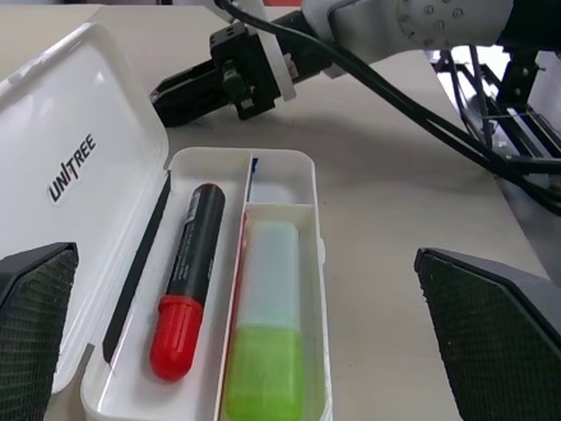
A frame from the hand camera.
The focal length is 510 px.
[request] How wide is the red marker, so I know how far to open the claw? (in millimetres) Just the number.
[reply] 17
